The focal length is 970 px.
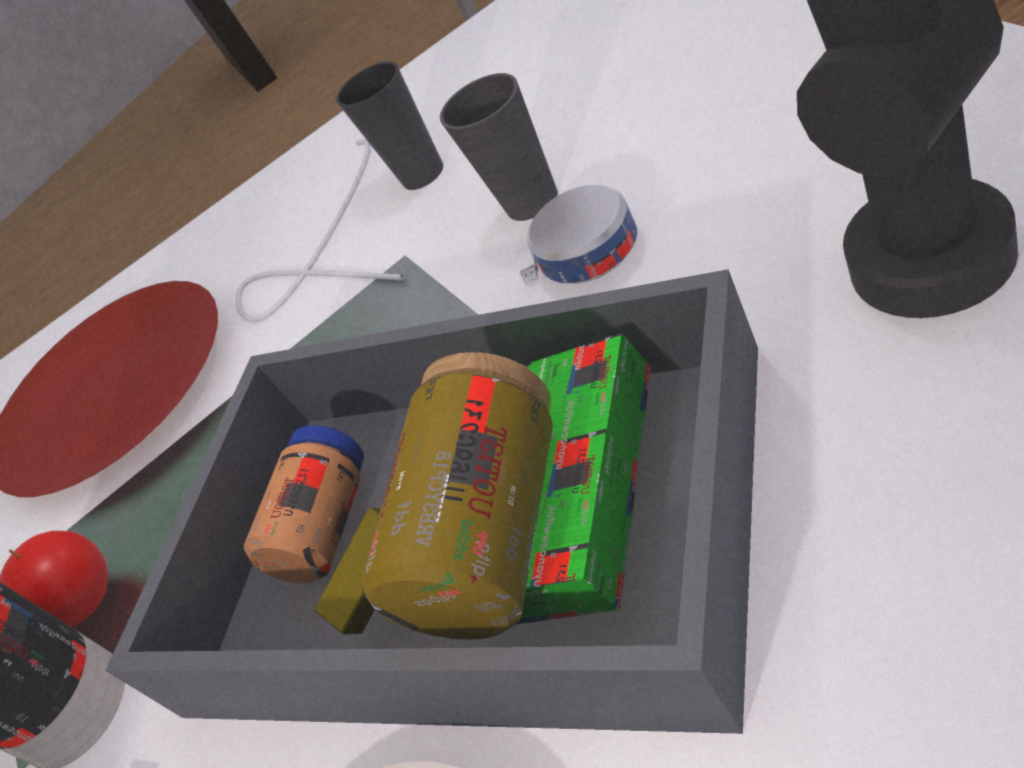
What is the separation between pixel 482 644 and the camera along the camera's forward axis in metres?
0.585

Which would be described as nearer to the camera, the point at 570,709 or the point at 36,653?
the point at 570,709

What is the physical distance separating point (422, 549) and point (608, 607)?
0.117 m

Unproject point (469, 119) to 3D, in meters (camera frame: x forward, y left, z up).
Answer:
(0.833, 0.037, 0.227)

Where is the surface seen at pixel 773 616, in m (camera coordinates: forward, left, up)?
(0.522, -0.141, -0.125)

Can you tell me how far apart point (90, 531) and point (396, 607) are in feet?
1.441

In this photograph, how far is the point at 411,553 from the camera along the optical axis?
1.583 feet

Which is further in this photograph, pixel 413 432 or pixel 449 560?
pixel 413 432

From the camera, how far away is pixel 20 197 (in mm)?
3829

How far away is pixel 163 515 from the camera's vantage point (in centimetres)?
80.4

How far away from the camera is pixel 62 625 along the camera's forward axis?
67.1cm

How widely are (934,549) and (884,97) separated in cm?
23.6

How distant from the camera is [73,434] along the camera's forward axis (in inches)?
36.96

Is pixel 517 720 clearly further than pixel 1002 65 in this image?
No

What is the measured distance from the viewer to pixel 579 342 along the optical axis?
657mm

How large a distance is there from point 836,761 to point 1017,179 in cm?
40.8

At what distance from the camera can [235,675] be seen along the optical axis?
0.564 metres

